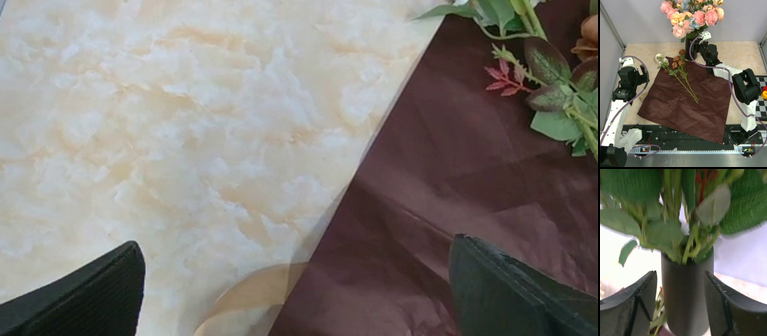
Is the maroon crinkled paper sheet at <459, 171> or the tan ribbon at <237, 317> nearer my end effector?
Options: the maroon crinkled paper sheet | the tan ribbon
the tan ribbon
